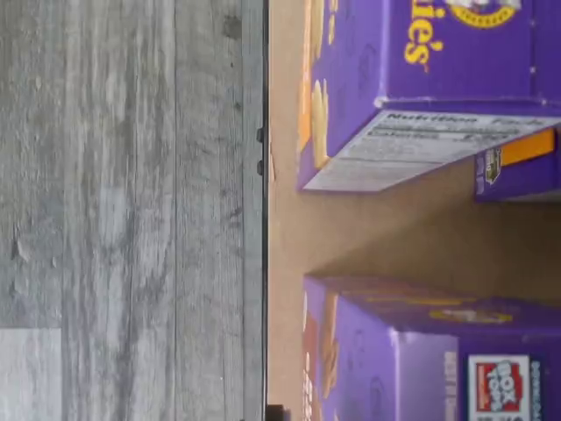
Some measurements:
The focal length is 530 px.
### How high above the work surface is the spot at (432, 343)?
About 19.8 cm.

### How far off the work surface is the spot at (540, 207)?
About 0.0 cm.

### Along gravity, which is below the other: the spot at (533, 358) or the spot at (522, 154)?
The spot at (522, 154).

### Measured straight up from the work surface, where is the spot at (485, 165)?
About 1.7 cm.

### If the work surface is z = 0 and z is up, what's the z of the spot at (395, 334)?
About 19.3 cm.

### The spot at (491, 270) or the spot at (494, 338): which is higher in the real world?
The spot at (494, 338).

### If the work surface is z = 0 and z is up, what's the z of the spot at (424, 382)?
About 19.7 cm.

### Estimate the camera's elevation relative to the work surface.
About 30.9 cm.

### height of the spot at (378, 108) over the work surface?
About 19.7 cm.

